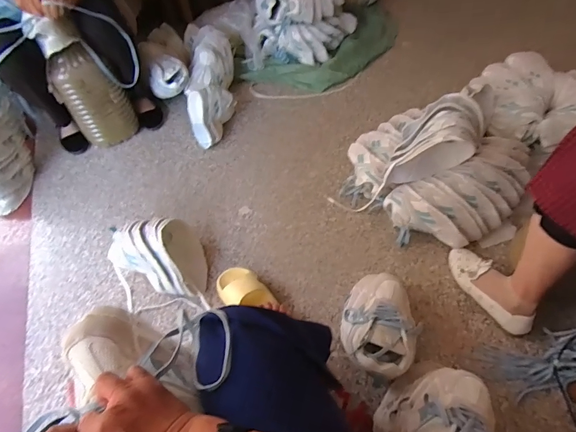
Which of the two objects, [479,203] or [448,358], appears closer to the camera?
[448,358]

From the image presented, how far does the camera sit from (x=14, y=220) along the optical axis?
1163 mm

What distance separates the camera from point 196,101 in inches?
49.46

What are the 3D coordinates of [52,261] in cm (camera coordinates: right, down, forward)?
(-67.2, 13.1, 104.1)

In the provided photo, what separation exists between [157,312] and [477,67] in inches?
57.45

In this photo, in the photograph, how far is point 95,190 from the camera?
1158 mm

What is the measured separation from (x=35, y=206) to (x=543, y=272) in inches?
53.31

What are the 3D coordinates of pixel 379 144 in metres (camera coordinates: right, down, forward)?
(0.264, -0.204, 1.047)

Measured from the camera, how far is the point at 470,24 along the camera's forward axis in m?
1.66

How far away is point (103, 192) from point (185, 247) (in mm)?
368

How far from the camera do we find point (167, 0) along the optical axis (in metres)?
1.63

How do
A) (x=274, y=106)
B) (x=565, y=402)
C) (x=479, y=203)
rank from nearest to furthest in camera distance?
(x=565, y=402) < (x=479, y=203) < (x=274, y=106)

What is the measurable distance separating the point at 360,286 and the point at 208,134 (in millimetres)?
714

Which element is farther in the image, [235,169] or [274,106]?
[274,106]

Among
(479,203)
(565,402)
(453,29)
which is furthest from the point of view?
(453,29)

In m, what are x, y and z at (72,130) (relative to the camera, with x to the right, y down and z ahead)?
(-0.729, -0.290, 1.232)

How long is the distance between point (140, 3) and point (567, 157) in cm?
141.4

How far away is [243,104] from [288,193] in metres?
0.46

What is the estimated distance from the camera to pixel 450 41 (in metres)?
1.59

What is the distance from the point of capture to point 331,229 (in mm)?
1040

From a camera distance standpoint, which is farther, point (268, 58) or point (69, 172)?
point (268, 58)

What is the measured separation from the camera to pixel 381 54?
4.953 feet

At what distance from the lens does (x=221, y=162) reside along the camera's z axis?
47.67 inches
